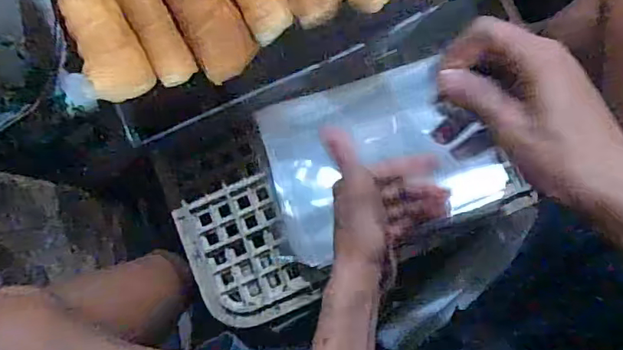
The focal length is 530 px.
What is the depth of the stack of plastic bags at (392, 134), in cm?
53.0
